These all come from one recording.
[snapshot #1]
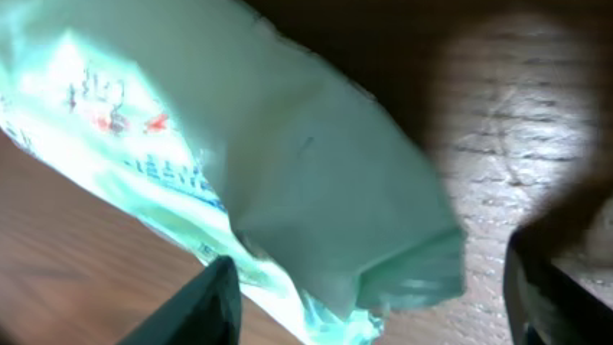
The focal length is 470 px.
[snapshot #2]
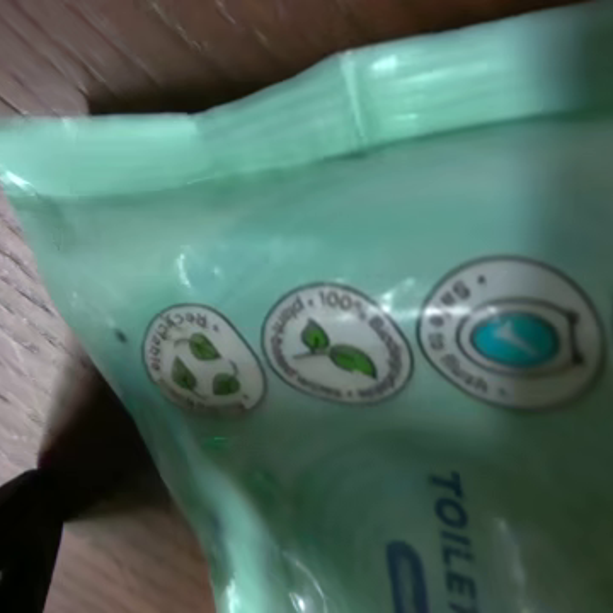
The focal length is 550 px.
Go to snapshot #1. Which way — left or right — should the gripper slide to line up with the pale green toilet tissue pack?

left

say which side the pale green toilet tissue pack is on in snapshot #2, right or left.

right

